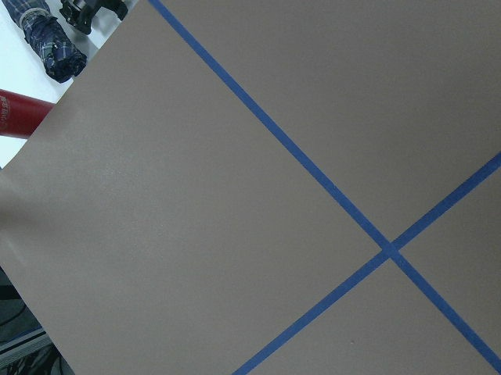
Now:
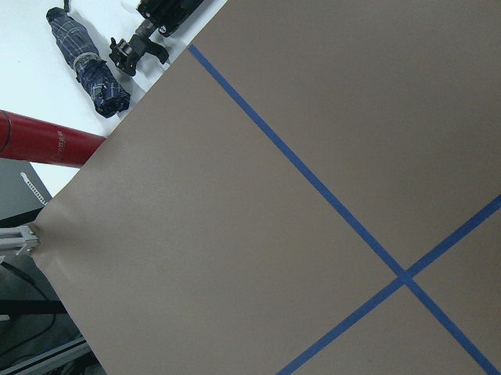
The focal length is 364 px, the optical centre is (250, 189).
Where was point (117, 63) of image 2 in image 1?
[67, 18]
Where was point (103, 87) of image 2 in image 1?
[54, 46]
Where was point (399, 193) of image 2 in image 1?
[384, 157]
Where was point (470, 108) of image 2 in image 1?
[463, 59]
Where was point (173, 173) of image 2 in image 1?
[133, 141]
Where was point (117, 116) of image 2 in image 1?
[72, 80]
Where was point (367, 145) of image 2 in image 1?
[349, 104]
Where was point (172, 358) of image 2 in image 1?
[138, 345]
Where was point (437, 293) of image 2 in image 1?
[425, 266]
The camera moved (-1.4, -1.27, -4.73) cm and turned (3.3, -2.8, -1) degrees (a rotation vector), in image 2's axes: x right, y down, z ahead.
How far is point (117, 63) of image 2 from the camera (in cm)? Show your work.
In image 1: (67, 18)
Lens distortion: small
Without the rotation = (67, 18) rotated by (-3.3, 2.8, 1) degrees = (96, 44)
Parallax in x = 96 - 117 = -21 px
Pixels from centre = 96 - 250 = -154 px
Depth = (focal length * move right - pixels from centre * move ahead) / parallax = (364 * (-1.4) - (-154) * (-4.73)) / (-21) = (-509.6 - 728.42) / (-21) = -1238.02 / (-21) = 59.0 cm
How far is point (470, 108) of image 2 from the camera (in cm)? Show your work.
In image 1: (463, 59)
Lens distortion: small
Without the rotation = (463, 59) rotated by (-3.3, 2.8, 1) degrees = (485, 83)
Parallax in y = 83 - 108 = -25 px
Pixels from centre = 83 - 189 = -106 px
Depth = (focal length * move down - pixels from centre * move ahead) / parallax = (364 * (-1.27) - (-106) * (-4.73)) / (-25) = (-462.28 - 501.38) / (-25) = -963.66 / (-25) = 38.5 cm
